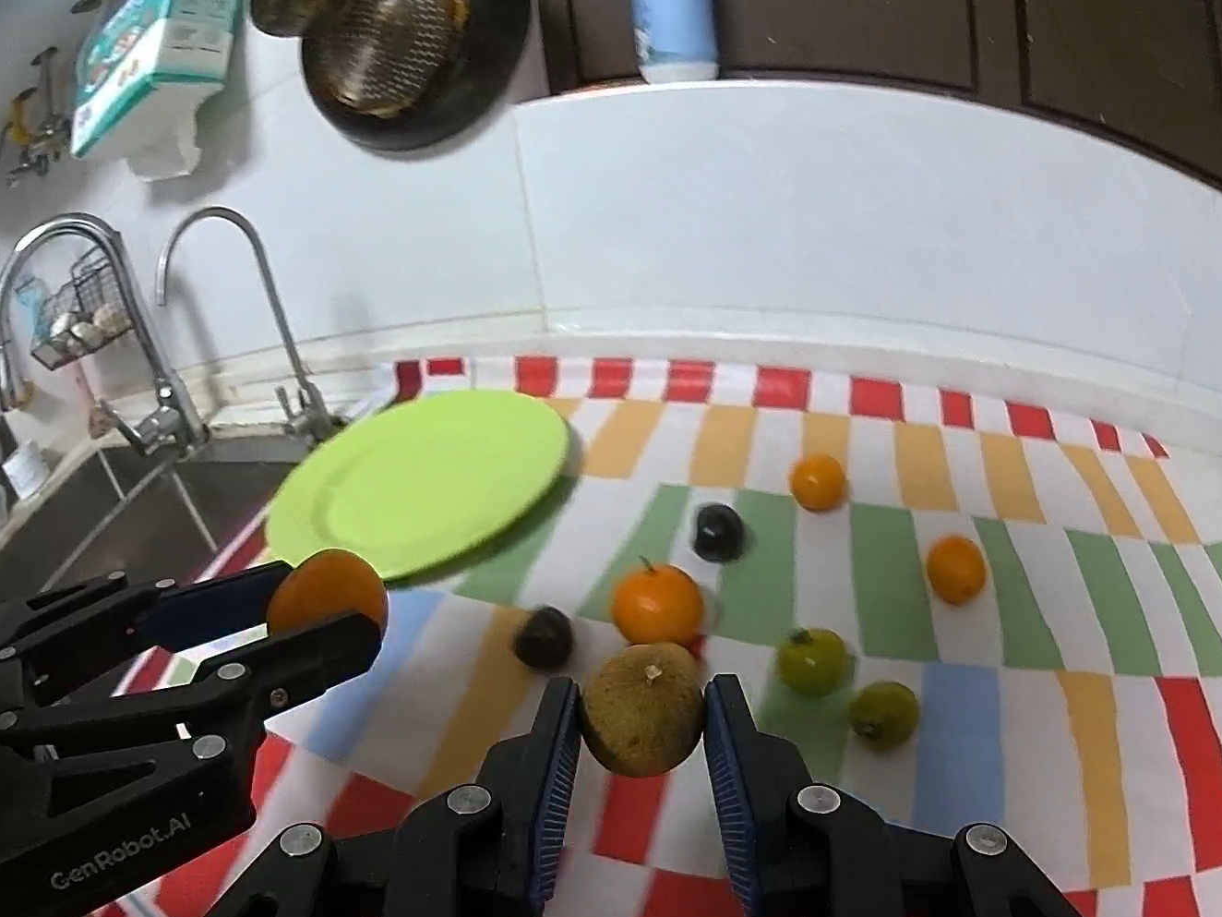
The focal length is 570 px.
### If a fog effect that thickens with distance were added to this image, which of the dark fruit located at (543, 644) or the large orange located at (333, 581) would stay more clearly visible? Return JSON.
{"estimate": "the large orange"}

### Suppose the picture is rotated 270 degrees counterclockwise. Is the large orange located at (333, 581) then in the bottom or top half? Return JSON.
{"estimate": "top"}

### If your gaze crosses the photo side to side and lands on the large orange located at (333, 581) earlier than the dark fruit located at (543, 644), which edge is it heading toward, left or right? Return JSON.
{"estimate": "right"}

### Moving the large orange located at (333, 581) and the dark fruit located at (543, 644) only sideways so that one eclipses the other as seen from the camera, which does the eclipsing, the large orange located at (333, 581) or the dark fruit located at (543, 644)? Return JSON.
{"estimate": "the large orange"}

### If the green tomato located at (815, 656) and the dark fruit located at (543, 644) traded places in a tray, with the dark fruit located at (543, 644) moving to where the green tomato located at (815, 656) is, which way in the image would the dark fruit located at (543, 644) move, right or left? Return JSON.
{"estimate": "right"}

